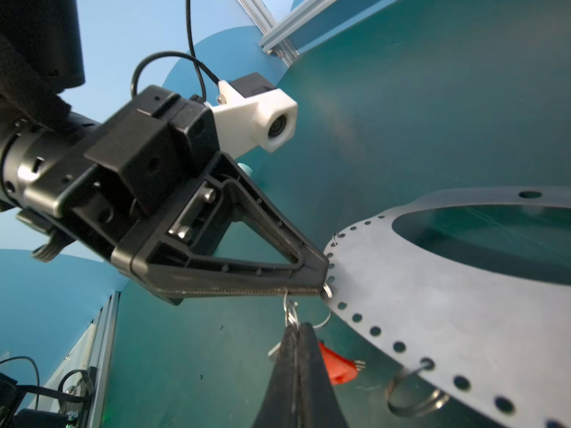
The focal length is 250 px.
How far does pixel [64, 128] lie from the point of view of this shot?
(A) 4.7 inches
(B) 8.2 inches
A
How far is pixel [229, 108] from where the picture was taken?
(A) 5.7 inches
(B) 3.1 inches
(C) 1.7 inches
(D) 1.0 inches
A
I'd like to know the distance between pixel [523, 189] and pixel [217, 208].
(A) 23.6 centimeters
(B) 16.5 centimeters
B
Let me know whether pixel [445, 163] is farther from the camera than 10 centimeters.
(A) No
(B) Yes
B
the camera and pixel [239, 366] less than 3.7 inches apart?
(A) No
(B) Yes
A
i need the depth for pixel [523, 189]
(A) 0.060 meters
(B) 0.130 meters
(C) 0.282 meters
B
